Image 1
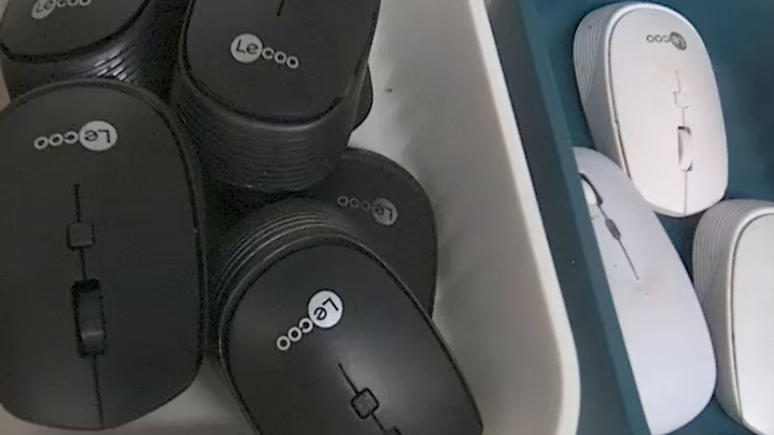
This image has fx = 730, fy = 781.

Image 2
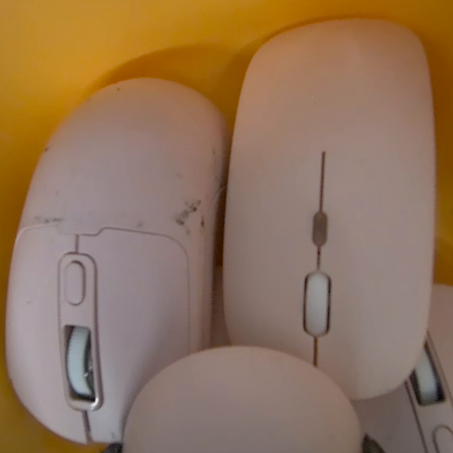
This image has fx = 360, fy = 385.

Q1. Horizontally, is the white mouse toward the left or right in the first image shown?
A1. right

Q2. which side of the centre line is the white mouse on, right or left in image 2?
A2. left

